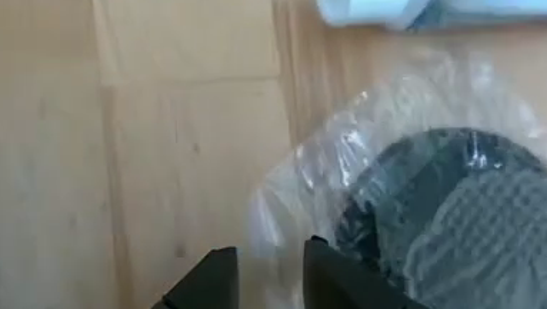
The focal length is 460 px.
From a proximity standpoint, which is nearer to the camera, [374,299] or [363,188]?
[374,299]

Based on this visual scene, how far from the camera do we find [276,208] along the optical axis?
0.386 feet

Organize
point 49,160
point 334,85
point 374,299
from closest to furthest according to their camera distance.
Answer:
point 374,299, point 49,160, point 334,85

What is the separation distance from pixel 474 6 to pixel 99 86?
0.324ft

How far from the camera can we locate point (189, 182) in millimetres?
113

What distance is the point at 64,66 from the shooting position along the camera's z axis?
10.9 cm

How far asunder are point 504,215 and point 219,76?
83 millimetres

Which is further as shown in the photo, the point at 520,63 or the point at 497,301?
the point at 520,63

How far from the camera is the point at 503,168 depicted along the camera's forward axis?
0.13 meters

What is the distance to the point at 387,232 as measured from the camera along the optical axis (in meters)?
0.12

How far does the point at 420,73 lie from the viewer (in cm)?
13.7

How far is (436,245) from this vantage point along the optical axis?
12.1 cm

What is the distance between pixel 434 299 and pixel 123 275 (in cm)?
7.6

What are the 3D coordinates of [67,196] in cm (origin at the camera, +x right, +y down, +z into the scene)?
(-4.8, 1.0, 10.4)

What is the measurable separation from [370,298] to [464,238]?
5.7 cm

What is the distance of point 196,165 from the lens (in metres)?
0.11

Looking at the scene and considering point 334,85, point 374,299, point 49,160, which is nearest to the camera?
point 374,299

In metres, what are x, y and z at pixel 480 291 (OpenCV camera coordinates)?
(0.052, 0.034, 0.120)

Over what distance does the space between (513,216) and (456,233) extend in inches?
0.70

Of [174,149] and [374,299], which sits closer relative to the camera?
[374,299]

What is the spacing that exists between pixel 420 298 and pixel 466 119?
0.177 feet

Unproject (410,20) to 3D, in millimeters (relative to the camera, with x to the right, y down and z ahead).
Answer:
(36, -36, 130)

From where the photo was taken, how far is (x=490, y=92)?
0.14 m
